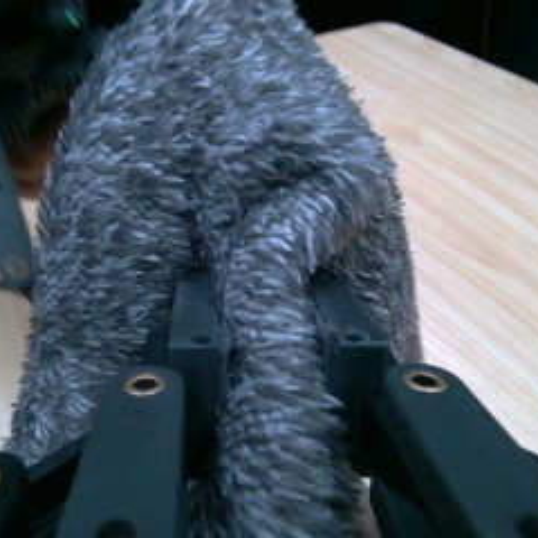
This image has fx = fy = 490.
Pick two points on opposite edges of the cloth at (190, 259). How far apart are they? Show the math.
Actual size ~ 8.3 cm
Edges: (41, 237), (413, 294)
Size in pixels = sqrt((413 - 41)**2 + (294 - 237)**2) = 376 px
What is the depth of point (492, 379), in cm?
24.1
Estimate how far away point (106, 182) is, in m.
0.09
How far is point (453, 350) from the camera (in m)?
0.25
